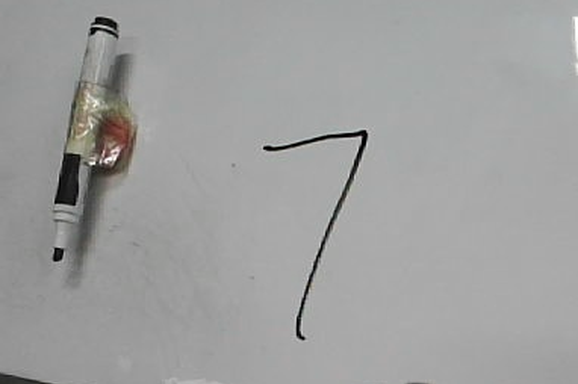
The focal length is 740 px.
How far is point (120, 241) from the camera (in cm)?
41.4
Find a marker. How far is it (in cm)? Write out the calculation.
Location: (103, 35)
Edge pixels: (56, 261), (106, 18)
Apparent size = √((106 − 56)² + (261 − 18)²) = 248 px
Actual size ≈ 14.0 cm
Distance = focal length × actual size ÷ apparent size = 740 × 14.0 ÷ 248 = 41.8 cm
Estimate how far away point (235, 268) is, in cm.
38.0
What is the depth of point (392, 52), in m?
0.377
